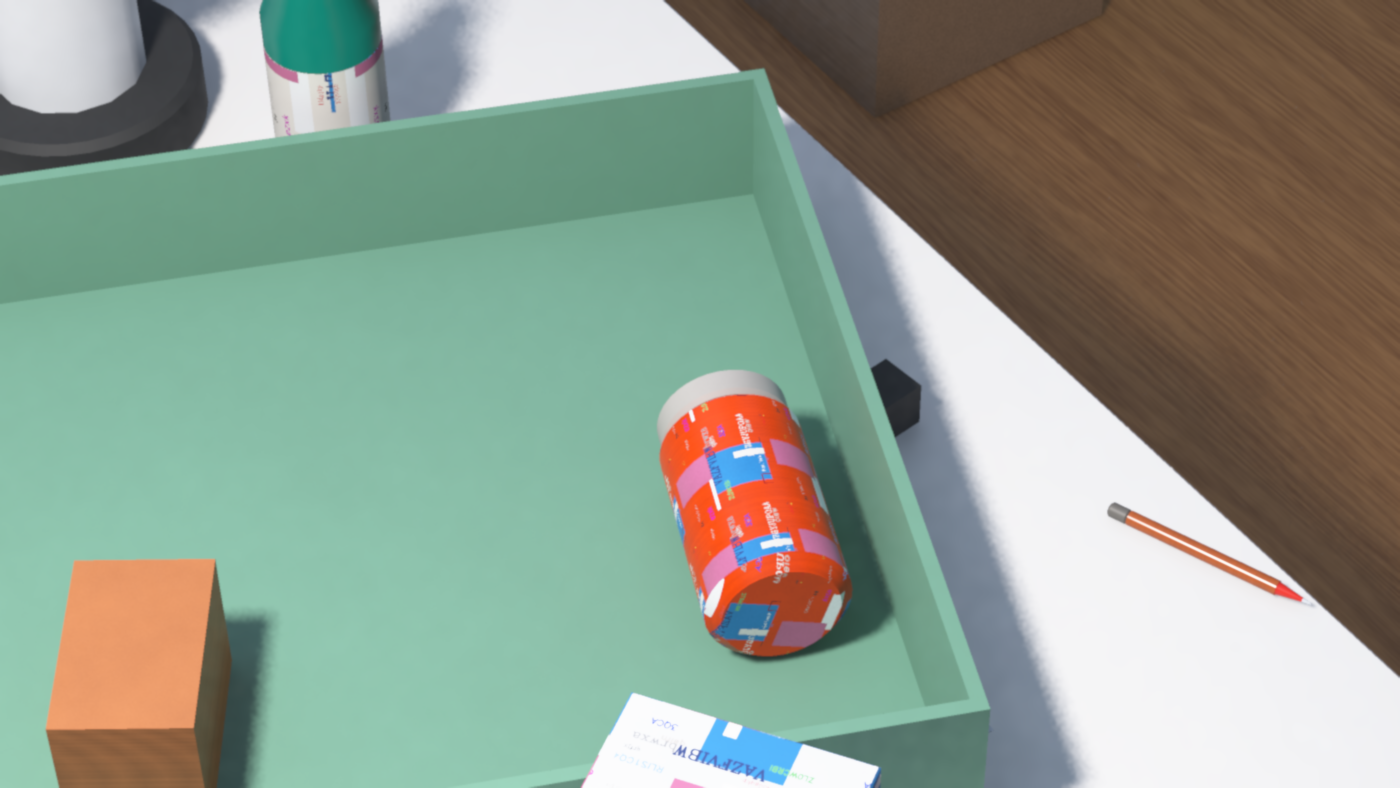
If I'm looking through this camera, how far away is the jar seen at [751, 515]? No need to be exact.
1.4 metres

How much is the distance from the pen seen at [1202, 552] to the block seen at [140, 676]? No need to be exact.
0.5 metres

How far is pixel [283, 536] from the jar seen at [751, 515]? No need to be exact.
0.2 metres

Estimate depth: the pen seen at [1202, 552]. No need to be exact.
1.4 metres

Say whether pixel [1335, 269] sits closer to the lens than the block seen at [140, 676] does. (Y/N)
N

